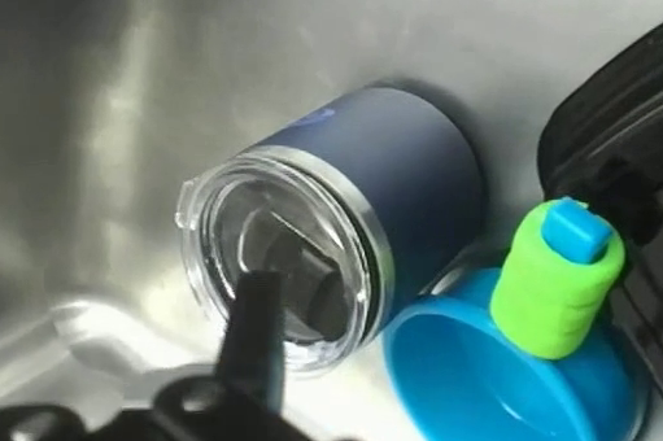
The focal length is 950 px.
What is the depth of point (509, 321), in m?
0.336
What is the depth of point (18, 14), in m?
0.454
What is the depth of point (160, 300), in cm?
55.1
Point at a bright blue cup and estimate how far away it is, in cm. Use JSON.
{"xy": [530, 422], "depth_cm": 40.1}
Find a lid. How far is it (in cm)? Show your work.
Pixel: (264, 221)
Endpoints: (225, 162), (334, 363)
Apparent span = sqrt((334 - 225)**2 + (363 - 162)**2) = 229 px
Actual span ~ 8.5 cm
Depth = focal length * actual span / apparent span = 950 * 8.5 / 229 = 35.3 cm
